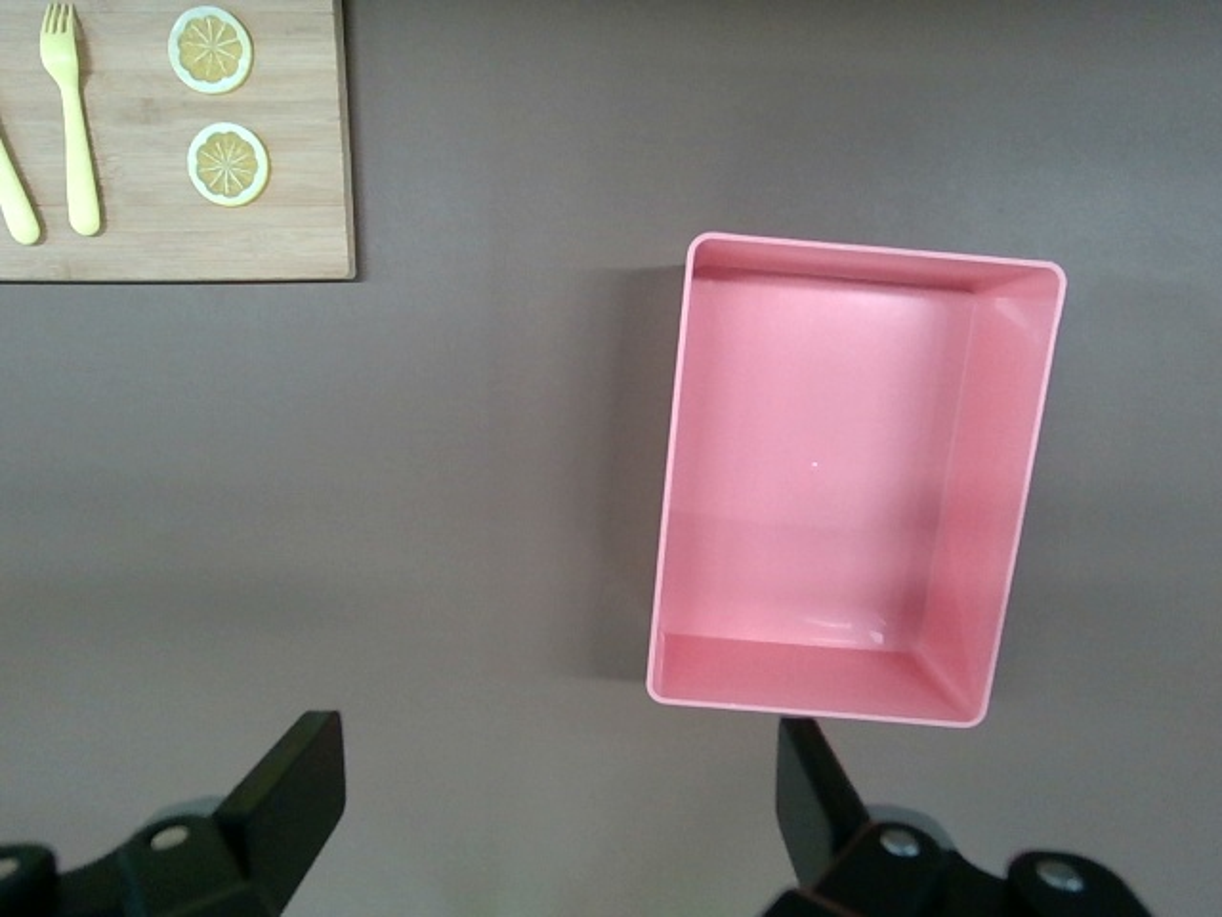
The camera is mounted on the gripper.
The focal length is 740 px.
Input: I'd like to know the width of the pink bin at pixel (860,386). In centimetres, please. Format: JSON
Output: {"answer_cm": 25.6}
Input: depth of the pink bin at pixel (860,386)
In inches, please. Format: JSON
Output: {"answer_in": 22.9}
